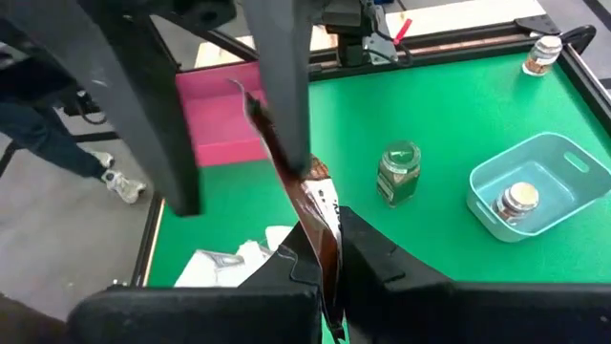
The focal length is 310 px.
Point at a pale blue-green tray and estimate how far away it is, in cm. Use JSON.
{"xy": [558, 158], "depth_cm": 42.9}
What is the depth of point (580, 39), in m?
0.561
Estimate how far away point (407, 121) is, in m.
0.545
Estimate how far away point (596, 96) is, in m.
0.497
